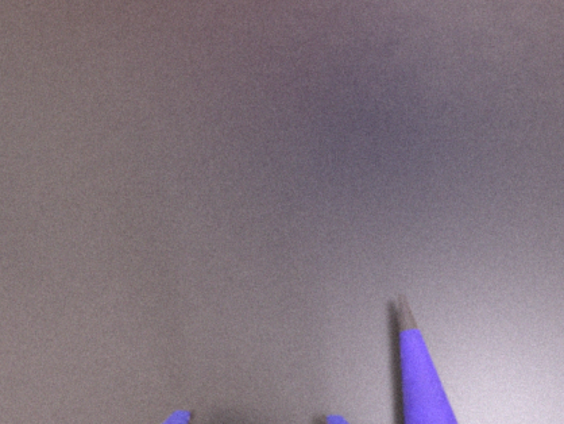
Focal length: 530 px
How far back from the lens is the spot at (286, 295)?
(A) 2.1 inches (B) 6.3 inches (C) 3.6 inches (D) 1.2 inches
B
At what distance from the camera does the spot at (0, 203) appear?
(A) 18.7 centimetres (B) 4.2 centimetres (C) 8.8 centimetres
A
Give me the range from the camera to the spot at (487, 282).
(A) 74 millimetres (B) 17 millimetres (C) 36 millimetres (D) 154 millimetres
D
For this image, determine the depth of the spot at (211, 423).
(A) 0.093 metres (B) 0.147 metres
B
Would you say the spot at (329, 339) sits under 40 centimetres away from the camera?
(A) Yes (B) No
A
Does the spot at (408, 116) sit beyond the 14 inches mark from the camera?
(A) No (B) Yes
A
